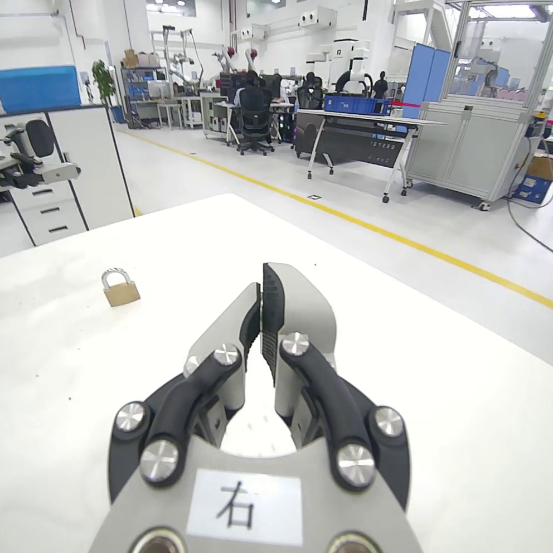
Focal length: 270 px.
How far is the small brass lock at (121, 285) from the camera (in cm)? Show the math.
Actual span: about 4.6 cm
Edges: (103, 292), (132, 281)
Apparent span = sqrt((132 - 103)^2 + (292 - 281)^2) = 31 px
Depth = focal length * actual span / apparent span = 270 * 4.6 / 31 = 40.1 cm
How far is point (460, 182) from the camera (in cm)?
242.1
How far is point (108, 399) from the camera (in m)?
0.287
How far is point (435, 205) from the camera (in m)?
2.394
